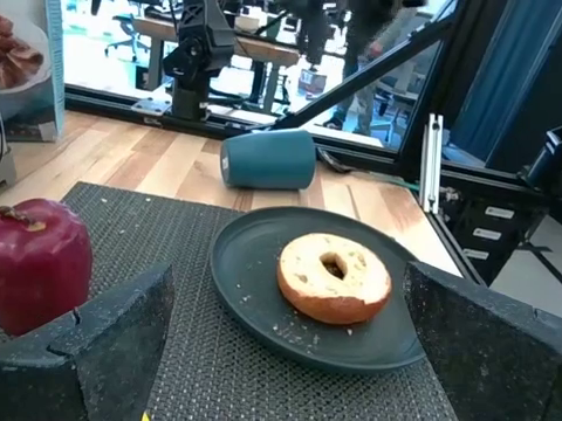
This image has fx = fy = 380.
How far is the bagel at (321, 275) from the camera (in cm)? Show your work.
Real span ≈ 8.8 cm
Edge pixels: (279, 262), (387, 297)
Apparent span = sqrt((387 - 279)^2 + (297 - 262)^2) = 114 px
Distance = focal length * real span / apparent span = 380 * 8.8 / 114 = 29.3 cm
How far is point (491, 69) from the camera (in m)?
3.296
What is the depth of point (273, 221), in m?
0.376
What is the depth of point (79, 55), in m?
3.426
